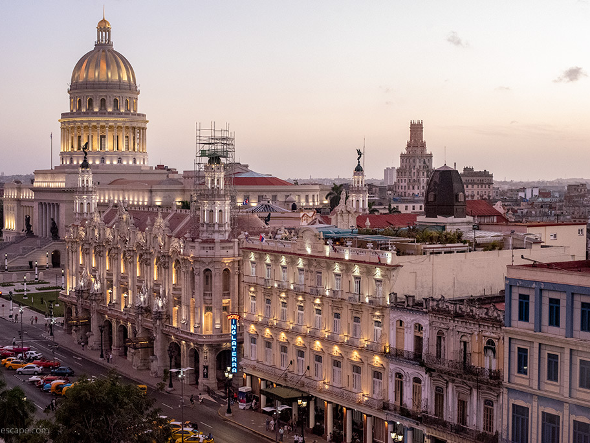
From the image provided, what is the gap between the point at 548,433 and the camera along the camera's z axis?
49.2 m

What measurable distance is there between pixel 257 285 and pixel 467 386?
2577 centimetres

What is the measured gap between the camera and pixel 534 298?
50.0 metres

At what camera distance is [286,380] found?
70.6m

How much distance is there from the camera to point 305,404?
67259 mm

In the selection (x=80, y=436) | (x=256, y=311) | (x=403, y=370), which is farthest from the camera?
(x=256, y=311)

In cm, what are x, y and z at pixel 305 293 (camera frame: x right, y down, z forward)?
(77, 556, 6913)

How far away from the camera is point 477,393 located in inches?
2105

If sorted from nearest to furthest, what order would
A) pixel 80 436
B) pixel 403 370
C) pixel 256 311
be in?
pixel 80 436 < pixel 403 370 < pixel 256 311

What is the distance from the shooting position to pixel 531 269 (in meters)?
50.1

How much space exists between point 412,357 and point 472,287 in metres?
9.14

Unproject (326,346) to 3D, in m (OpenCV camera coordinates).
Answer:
(2.34, 9.28, 66.90)

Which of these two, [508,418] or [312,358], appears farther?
[312,358]

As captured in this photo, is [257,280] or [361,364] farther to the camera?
[257,280]

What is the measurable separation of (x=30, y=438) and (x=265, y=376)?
95.4 feet

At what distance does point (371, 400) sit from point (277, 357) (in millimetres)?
12726

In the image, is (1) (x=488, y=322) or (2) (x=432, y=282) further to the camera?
(2) (x=432, y=282)

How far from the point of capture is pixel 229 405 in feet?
239

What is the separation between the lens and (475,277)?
214 feet

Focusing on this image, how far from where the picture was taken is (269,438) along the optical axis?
218ft

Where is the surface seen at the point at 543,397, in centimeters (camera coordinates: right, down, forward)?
(1364, 970, 4946)

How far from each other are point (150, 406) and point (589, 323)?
23.9m

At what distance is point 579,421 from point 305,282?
26559mm
